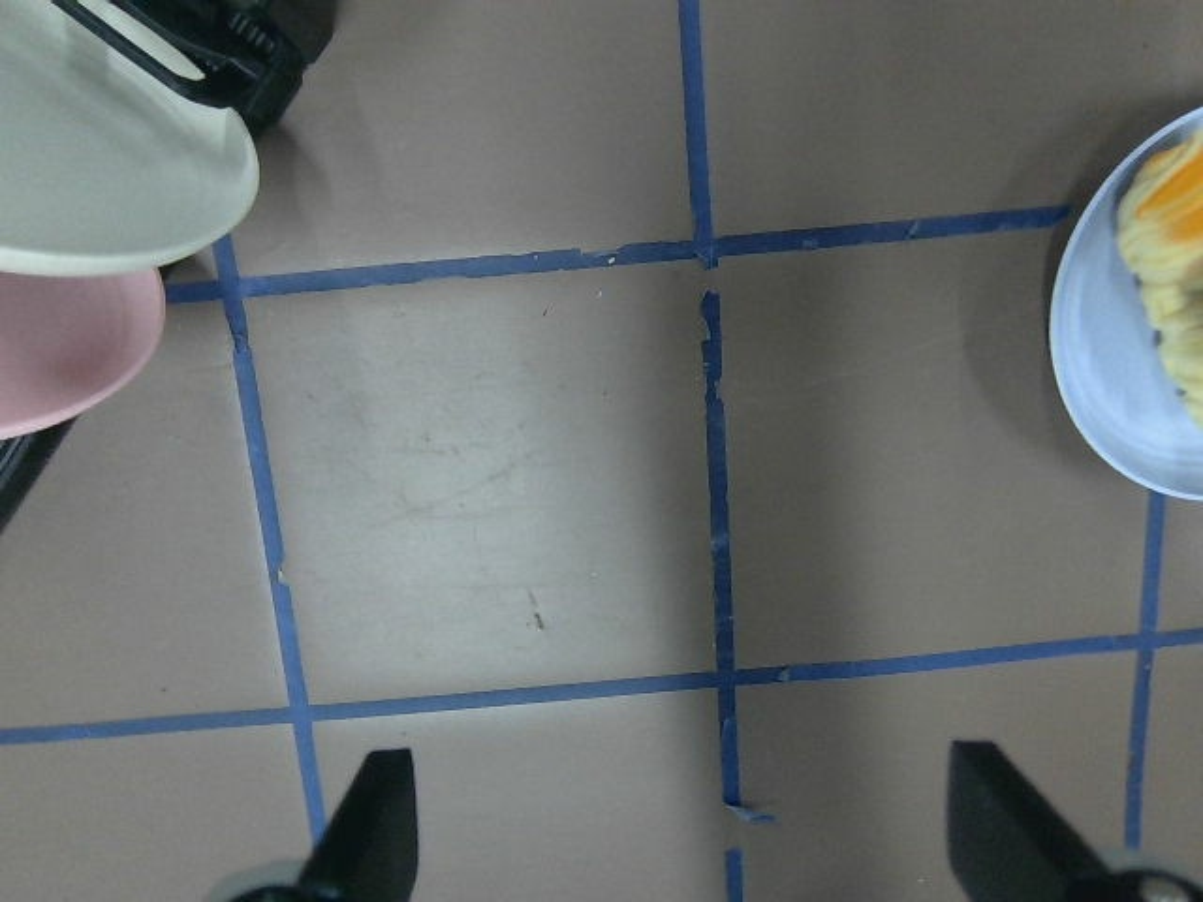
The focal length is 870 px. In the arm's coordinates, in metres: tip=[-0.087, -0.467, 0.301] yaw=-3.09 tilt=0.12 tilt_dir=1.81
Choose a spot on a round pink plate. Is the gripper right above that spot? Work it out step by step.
Round pink plate: pixel (78, 337)
Spot straight below the gripper: (616, 432)
Offset right in the image ~ -0.232 m
Offset up in the image ~ 0.059 m
Image right, in the arm's axes = (cos(yaw), sin(yaw)) = (cos(-3.09), sin(-3.09)) = (-0.999, -0.052)
Image up, in the arm's axes = (-sin(yaw), cos(yaw)) = (0.052, -0.999)
Move = offset right * image right + offset up * image up = -0.232 * (-0.999, -0.052) + 0.059 * (0.052, -0.999) = (0.235, -0.047) m
Target = tip + move = (-0.087, -0.467) + (0.235, -0.047) = (0.148, -0.514) m
Length of the move = sqrt(0.235**2 + (-0.047)**2) = 0.240 m
Lined up (within 0.02 m)? 0.240 >= 0.02, so no
